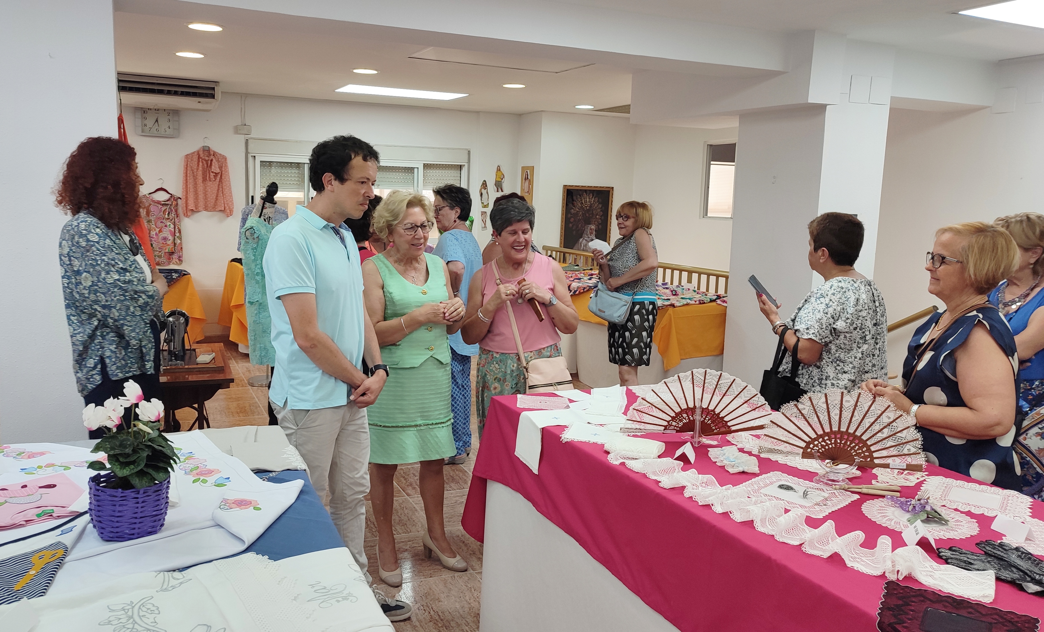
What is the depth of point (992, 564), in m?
1.35
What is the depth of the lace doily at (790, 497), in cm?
168.3
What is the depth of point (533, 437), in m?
2.28
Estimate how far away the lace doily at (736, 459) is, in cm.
189.2
